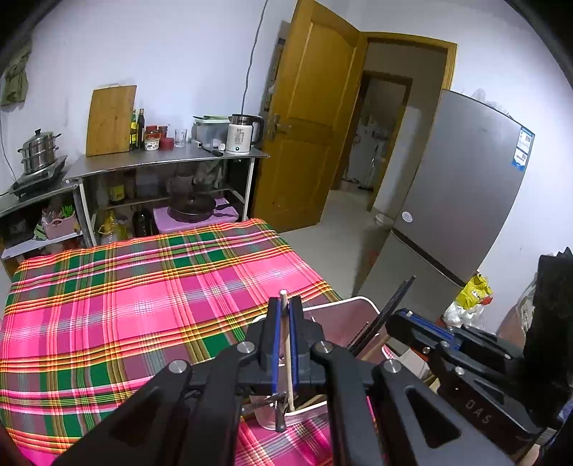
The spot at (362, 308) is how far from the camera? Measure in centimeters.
Around 25.3 centimeters.

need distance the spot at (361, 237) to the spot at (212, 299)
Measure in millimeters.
That's roughly 2098 millimeters.

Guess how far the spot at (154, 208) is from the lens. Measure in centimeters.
Estimated at 128.7 centimeters.

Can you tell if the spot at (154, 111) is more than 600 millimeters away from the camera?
Yes

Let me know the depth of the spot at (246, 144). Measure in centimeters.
Its depth is about 114.9 centimeters.

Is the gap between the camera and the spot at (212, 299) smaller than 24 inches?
Yes

